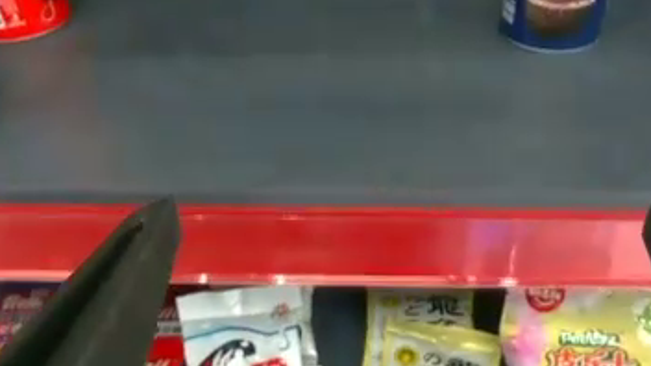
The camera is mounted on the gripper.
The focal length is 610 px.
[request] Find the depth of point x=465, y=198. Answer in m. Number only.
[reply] 0.288
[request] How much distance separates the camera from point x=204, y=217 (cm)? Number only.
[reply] 29.6
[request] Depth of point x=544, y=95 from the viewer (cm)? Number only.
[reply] 35.5
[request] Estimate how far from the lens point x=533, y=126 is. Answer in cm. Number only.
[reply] 33.1
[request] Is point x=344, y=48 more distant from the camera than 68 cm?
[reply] No
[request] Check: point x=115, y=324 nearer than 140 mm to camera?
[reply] Yes
